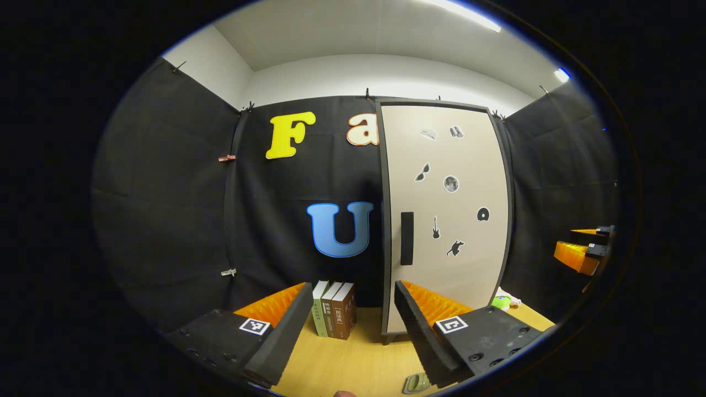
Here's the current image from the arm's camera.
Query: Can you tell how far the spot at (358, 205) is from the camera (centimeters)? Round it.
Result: 85 cm.
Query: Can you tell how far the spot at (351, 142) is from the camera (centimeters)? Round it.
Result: 88 cm.
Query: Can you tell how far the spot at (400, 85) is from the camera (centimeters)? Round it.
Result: 88 cm.
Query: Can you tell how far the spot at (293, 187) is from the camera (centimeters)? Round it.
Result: 85 cm.
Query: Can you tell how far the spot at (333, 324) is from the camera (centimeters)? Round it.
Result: 51 cm.
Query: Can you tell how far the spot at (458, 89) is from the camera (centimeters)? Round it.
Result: 82 cm.
